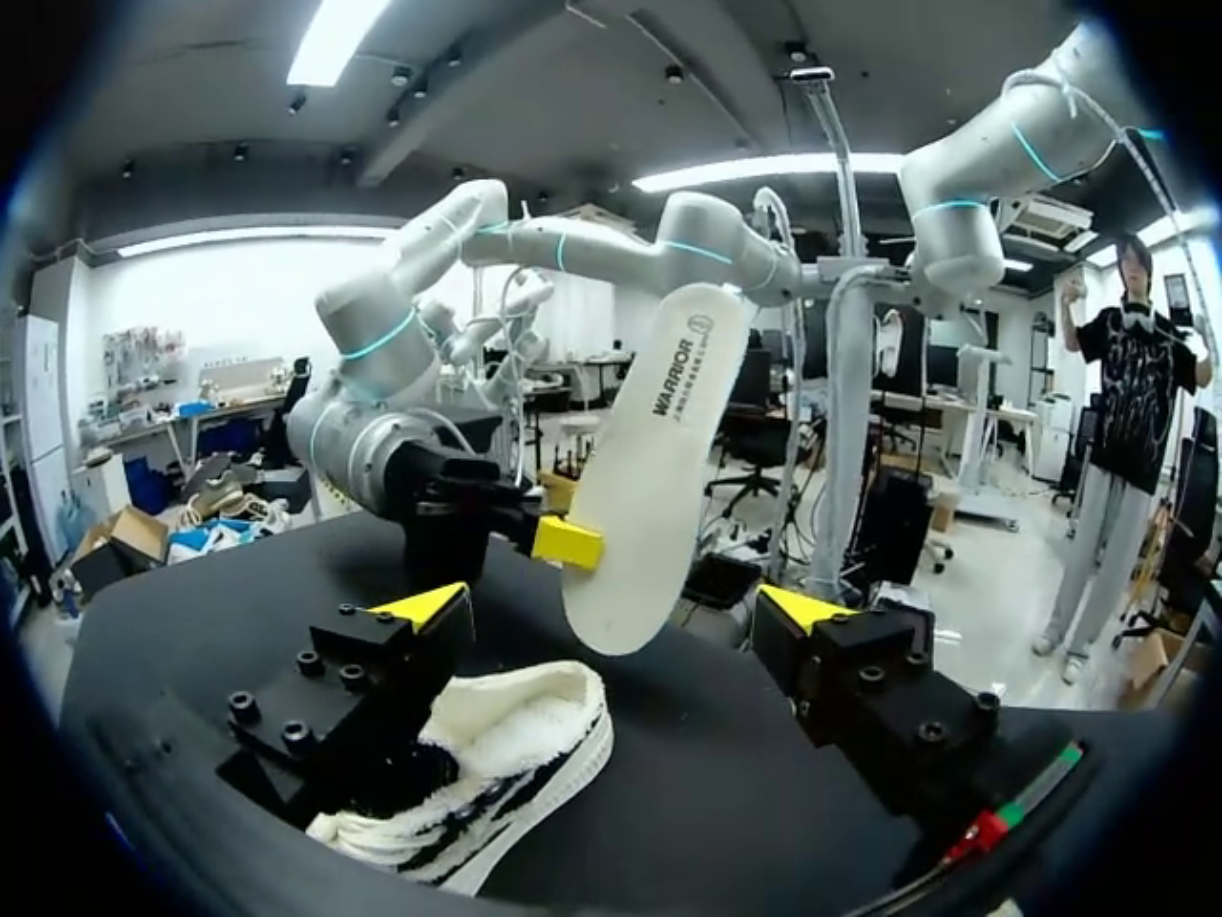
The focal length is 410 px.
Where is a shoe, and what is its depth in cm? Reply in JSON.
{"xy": [527, 736], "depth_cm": 21.0}
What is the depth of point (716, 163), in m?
2.591
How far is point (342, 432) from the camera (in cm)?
31.6
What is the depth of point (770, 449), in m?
2.239
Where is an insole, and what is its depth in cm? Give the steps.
Position in the image: (638, 495)
Edge pixels: (594, 453), (703, 481)
Apparent span = √((703 − 594)² + (481 − 453)²) = 113 px
Actual span ≈ 7.1 cm
Depth = focal length × actual span / apparent span = 410 × 7.1 / 113 = 25.8 cm
